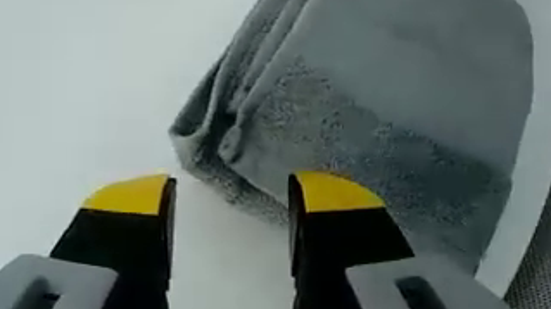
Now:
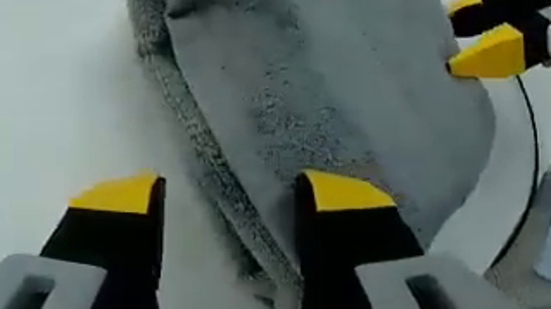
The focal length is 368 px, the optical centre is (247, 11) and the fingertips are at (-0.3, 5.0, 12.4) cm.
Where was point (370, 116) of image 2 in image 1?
[410, 99]
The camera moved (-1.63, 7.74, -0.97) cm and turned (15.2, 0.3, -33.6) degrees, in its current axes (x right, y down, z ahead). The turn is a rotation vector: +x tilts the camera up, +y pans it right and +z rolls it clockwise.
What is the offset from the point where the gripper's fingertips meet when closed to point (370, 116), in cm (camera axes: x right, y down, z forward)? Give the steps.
Match in image 1: (410, 99)
Lens distortion: too large to triangulate
Estimated depth ≈ 14.6 cm
Right of the camera ≈ 5.3 cm
Down from the camera ≈ 4.5 cm
From the fingertips = (right, down, depth) − fingertips = (5.3, 4.5, 14.6) − (-0.3, 5.0, 12.4) = (5.6, -0.5, 2.2) cm
Between the fingers? no
